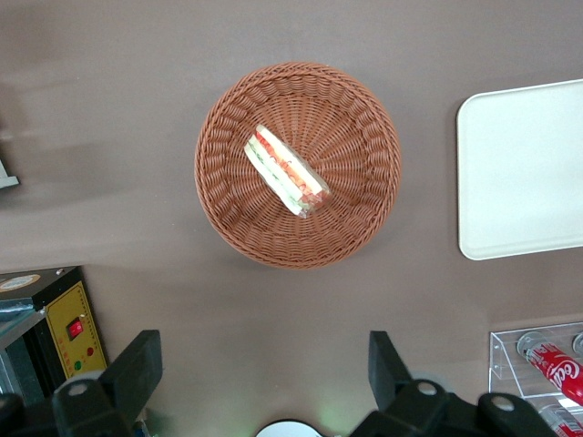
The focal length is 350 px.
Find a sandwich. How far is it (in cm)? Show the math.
Location: (285, 171)
Endpoints: (268, 185), (298, 156)
Apparent span = √((298 - 268)² + (185 - 156)²) = 42 px
Actual span ≈ 5.5 cm
Distance = focal length · actual span / apparent span = 350 · 5.5 / 42 = 45.8 cm
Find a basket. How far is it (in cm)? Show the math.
Location: (364, 218)
Endpoints: (195, 165), (400, 165)
Apparent span = 400 - 195 = 205 px
Actual span ≈ 29.0 cm
Distance = focal length · actual span / apparent span = 350 · 29.0 / 205 = 49.5 cm
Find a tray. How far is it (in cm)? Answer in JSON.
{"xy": [519, 173], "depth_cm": 55.9}
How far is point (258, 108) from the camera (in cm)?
52.0
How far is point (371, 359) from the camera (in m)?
0.141
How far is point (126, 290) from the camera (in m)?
0.608
